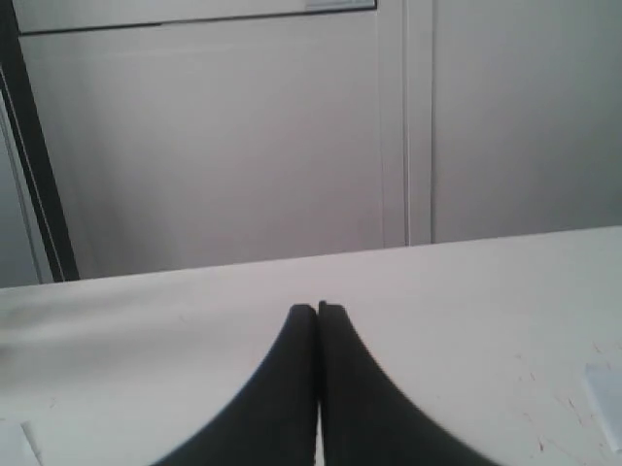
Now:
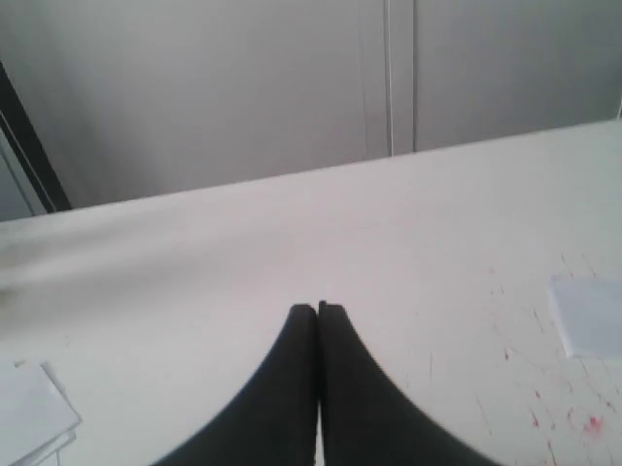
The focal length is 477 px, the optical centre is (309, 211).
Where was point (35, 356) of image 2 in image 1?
[15, 416]
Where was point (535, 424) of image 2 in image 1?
out of view
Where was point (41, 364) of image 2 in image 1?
[21, 424]
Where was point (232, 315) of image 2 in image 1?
[234, 386]
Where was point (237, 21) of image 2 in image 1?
[266, 117]
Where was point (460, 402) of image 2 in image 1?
out of view
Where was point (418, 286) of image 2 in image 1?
[439, 369]
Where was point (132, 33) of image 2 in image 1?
[168, 122]
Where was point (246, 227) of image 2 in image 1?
[257, 302]
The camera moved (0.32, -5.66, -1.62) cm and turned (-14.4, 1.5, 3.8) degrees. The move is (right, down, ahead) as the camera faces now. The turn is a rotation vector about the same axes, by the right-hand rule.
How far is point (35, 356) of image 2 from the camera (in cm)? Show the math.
Match in image 1: (15, 416)
Lens distortion: small
Corrected for the turn = (15, 416) rotated by (14.4, -1.5, -3.8) degrees = (30, 305)
Shift in y = 305 - 356 = -51 px
Pixels from centre = 305 - 211 = 94 px
Depth = (focal length * move down - pixels from centre * move ahead) / shift = (477 * (-5.66) - 94 * (-1.62)) / (-51) = (-2699.82 - (-152.28)) / (-51) = -2547.54 / (-51) = 50.0 cm
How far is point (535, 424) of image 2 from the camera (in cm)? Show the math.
Match in image 1: out of view, so can't triangulate
Depth by eye ≈ 37.1 cm
